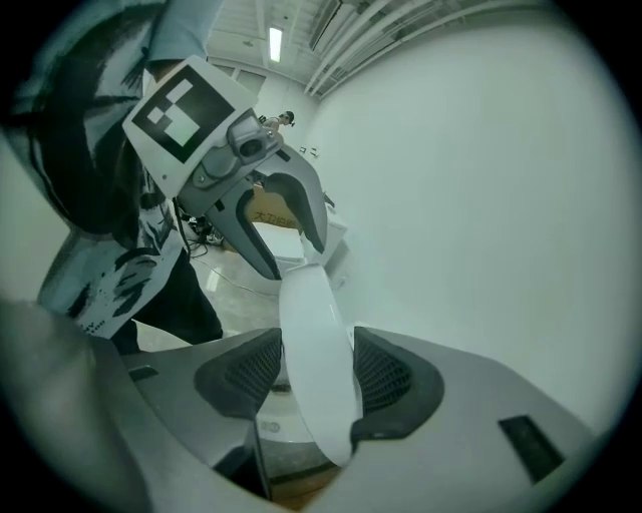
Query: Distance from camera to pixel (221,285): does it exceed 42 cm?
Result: yes
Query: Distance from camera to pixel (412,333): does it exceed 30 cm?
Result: yes
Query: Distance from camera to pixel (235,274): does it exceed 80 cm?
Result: yes
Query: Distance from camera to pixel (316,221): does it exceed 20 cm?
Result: no
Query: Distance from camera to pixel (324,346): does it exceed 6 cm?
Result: yes
